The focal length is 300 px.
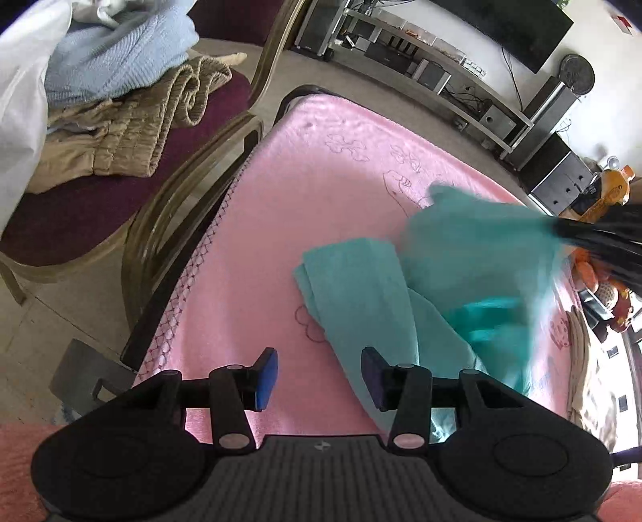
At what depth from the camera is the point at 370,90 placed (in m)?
1.69

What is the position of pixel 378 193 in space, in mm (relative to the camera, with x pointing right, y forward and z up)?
(65, 344, 106)

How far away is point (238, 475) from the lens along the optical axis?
48 mm

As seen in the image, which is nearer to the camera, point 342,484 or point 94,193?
point 342,484

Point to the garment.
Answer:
(361, 289)

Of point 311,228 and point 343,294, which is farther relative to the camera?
point 311,228

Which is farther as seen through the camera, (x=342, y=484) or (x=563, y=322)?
(x=563, y=322)

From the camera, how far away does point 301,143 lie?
0.34 m

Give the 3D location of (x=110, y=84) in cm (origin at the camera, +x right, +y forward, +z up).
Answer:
(-13.5, 11.8, 12.4)

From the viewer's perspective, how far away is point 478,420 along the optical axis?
61 millimetres

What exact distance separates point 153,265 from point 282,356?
130 mm

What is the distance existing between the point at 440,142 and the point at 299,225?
68.98 inches

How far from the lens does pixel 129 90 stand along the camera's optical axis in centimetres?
15.8

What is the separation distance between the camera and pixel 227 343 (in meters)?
0.19

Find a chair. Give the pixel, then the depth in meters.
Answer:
(193, 193), 0.243 meters

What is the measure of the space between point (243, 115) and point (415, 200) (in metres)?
0.25

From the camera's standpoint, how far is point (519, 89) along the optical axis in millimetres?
1616

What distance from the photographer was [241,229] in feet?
0.79

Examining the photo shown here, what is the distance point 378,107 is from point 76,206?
1783mm
